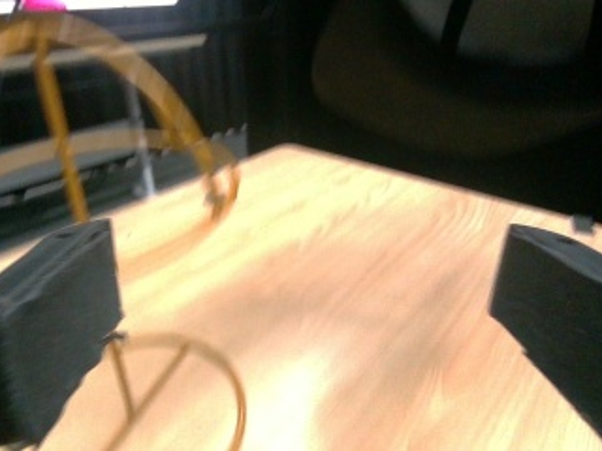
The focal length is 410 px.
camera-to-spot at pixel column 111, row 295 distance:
8.4 cm
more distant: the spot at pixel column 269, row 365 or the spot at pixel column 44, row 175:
The spot at pixel column 44, row 175
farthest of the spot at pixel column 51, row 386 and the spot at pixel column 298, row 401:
The spot at pixel column 298, row 401
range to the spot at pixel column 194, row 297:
40.6 cm
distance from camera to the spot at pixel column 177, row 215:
56.1 cm
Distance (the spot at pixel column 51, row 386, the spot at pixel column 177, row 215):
51.5 cm
